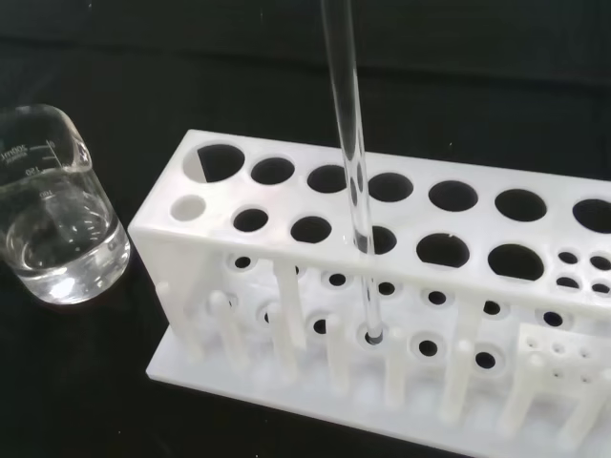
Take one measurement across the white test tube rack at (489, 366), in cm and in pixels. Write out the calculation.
Actual span ≈ 13.1 cm
Opposite edges: (359, 427), (393, 157)
Span in pixels = √((393 - 359)² + (427 - 157)²) = 272 px
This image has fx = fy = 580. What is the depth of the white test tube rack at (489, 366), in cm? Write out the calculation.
Distance = focal length · actual span / span in pixels = 580 · 13.1 / 272 = 27.9 cm
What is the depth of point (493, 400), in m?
0.280
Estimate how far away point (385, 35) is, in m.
0.508
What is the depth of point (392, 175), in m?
0.274
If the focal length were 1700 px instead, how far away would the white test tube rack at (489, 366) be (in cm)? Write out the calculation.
Distance = focal length · actual span / span in pixels = 1700 · 13.1 / 272 = 81.9 cm
